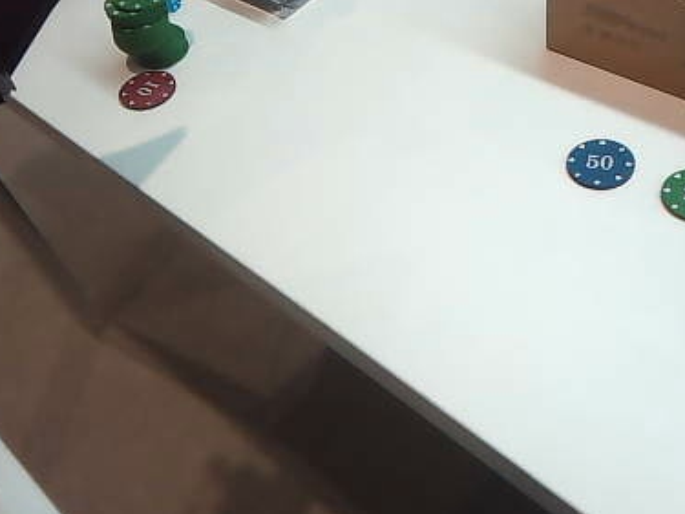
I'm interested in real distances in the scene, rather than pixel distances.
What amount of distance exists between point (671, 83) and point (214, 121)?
290 millimetres

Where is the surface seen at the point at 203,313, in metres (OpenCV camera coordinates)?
(-0.223, 0.091, 1.377)

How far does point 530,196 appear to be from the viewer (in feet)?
1.506

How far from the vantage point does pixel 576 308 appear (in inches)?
16.05

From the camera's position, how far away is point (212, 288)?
4.613 feet

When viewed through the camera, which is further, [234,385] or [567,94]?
[234,385]

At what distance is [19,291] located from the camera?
1493 mm

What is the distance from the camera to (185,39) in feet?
1.970

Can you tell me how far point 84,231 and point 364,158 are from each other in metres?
1.152

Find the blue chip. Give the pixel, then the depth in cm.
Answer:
(600, 161), 46.4 cm

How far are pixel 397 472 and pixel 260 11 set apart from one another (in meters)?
0.708

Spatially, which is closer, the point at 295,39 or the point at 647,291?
the point at 647,291

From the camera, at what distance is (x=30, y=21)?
39.3cm

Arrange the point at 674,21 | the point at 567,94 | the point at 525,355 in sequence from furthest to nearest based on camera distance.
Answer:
the point at 567,94
the point at 674,21
the point at 525,355

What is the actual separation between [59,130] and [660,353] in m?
0.412

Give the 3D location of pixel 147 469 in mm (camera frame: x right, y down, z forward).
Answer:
(-274, 299, 1222)

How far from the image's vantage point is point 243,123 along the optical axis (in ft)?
1.792

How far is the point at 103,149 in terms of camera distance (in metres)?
0.555
